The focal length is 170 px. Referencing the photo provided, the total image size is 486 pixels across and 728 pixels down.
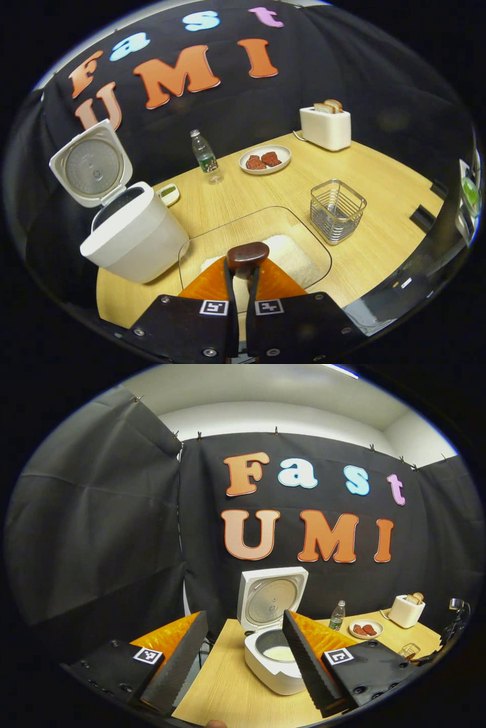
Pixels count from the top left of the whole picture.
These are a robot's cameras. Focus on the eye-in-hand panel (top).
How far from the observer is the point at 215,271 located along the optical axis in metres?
0.10

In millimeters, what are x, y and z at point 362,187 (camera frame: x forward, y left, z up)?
(341, -315, -14)

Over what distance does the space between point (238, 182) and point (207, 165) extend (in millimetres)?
124

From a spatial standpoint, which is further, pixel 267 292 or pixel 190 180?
pixel 190 180

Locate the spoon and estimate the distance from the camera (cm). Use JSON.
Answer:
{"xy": [247, 256], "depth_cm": 11.0}

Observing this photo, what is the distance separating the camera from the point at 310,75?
622 millimetres

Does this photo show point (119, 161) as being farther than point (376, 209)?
Yes

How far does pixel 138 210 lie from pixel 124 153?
0.32 m

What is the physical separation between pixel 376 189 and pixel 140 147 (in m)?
0.98

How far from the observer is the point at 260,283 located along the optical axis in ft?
0.28

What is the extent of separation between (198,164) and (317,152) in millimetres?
582

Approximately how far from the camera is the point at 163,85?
54.5cm

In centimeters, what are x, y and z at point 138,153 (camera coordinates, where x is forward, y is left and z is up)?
(70.9, 54.8, 17.4)

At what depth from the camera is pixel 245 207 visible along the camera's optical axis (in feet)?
1.42

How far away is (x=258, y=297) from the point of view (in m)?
0.07

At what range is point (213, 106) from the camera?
2.171ft

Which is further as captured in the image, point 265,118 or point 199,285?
point 265,118

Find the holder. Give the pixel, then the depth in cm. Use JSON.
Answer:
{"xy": [338, 211], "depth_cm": 29.2}

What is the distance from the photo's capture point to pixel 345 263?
7.92 inches

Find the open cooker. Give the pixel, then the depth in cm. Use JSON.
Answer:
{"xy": [134, 242], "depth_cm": 21.5}
